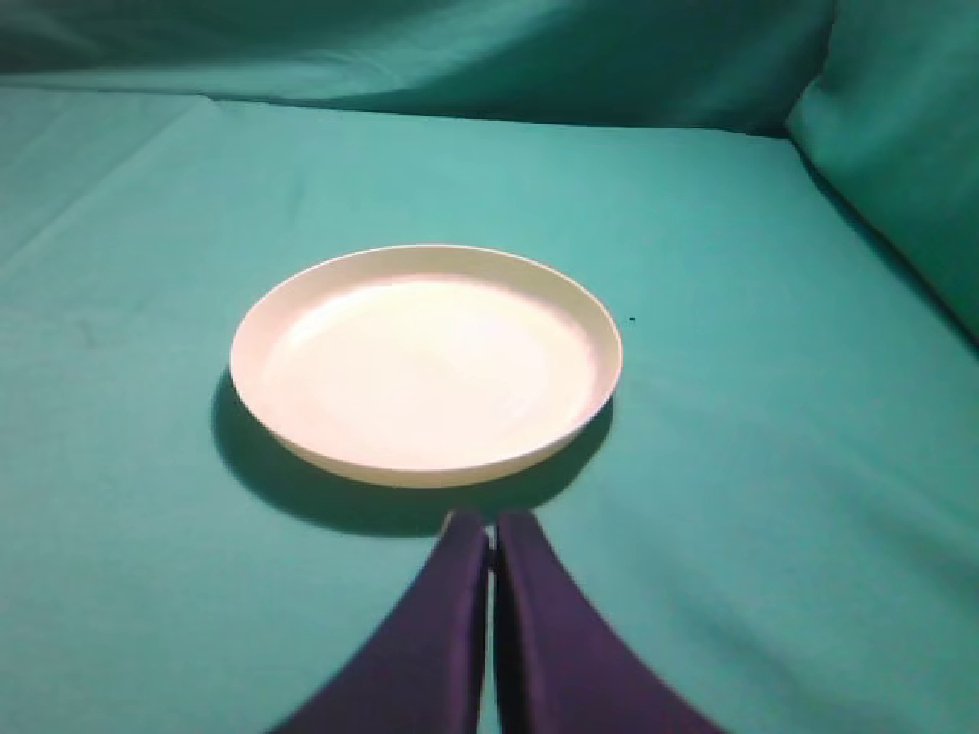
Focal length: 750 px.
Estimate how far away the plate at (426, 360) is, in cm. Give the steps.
True span: about 17.6 cm
Edge pixels: (230, 367), (621, 367)
Span in pixels = 621 - 230 = 391 px
Distance from the camera = focal length * true span / span in pixels = 750 * 17.6 / 391 = 33.8 cm
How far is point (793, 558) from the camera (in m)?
0.287
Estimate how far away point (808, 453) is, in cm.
33.3
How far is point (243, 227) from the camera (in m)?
0.483
